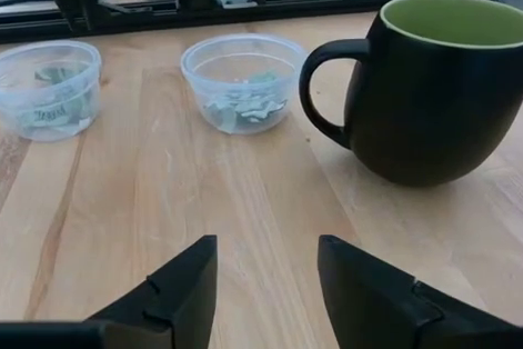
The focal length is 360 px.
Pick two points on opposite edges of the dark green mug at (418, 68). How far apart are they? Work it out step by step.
Actual span ≈ 10.0 cm
Endpoints: (368, 30), (504, 133)
Span in the image = √((504 − 368)² + (133 − 30)²) = 171 px
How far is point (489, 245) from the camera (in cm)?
21.4
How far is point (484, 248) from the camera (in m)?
0.213
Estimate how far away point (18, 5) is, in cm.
57.8
